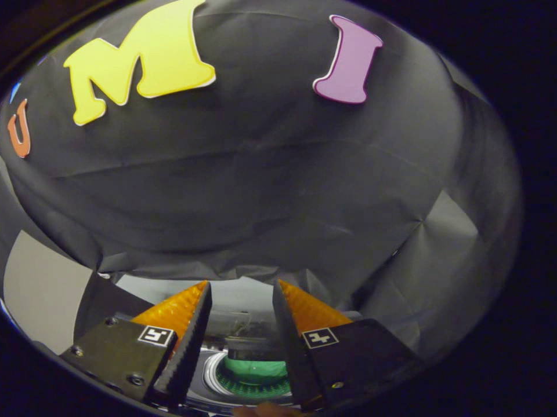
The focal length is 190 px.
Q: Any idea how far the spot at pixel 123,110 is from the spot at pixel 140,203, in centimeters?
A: 29.4
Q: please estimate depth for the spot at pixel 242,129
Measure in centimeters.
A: 31.1
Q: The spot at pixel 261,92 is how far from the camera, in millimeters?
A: 258
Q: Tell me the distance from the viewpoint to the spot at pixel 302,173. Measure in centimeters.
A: 40.1
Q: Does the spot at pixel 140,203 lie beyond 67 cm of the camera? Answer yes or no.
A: No.
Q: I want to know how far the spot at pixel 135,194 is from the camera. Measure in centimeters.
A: 37.5
